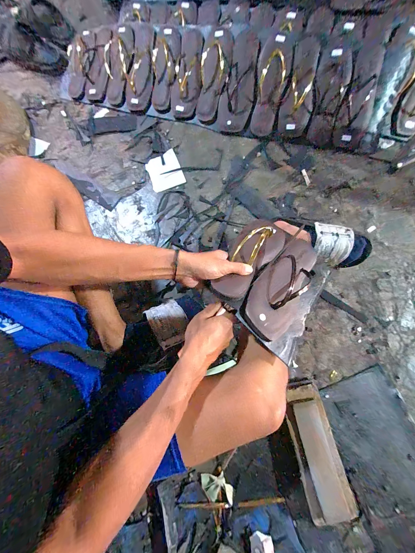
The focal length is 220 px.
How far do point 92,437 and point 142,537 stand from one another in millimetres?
315

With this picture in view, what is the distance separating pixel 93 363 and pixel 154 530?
38.0cm

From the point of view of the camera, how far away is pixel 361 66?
562 mm

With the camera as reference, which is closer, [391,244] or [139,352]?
[139,352]

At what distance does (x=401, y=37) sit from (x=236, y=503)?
1.209m

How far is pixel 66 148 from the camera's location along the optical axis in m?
0.742

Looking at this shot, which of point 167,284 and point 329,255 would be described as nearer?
point 329,255

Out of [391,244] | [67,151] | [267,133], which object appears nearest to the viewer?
[391,244]

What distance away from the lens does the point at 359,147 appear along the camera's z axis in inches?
24.80

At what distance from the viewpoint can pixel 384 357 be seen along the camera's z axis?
0.528 m

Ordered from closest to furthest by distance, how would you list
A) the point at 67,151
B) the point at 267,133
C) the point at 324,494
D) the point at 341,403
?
the point at 324,494, the point at 341,403, the point at 267,133, the point at 67,151

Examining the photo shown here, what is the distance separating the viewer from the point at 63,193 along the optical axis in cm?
38.1

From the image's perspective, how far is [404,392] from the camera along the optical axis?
502 mm

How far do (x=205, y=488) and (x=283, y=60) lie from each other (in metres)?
1.075

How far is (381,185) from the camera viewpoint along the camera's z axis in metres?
0.619

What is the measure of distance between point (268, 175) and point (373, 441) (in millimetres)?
719

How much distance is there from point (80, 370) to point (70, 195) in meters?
0.305

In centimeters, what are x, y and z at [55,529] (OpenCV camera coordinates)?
(-15.5, 25.9, 23.4)

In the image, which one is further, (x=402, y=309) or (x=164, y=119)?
(x=164, y=119)

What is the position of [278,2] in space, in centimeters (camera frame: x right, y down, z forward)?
(20.8, -80.1, 61.0)

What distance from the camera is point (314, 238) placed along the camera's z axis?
0.508 m

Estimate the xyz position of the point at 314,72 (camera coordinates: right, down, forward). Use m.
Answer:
(0.298, -0.568, 0.582)

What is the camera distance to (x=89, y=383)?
38.0 cm
